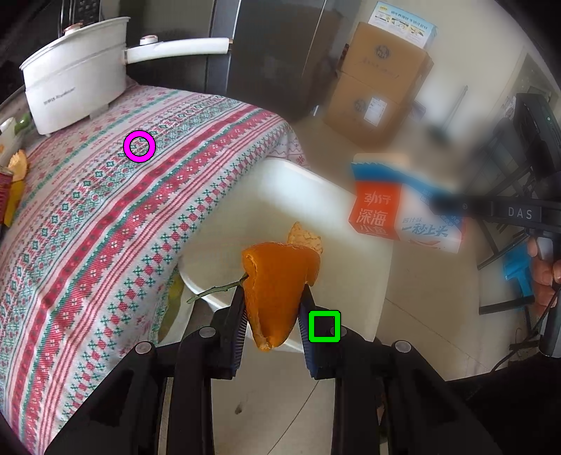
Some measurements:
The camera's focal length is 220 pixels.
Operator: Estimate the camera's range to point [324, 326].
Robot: 82mm
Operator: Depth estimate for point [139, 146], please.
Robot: 201mm
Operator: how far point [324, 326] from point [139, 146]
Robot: 258mm
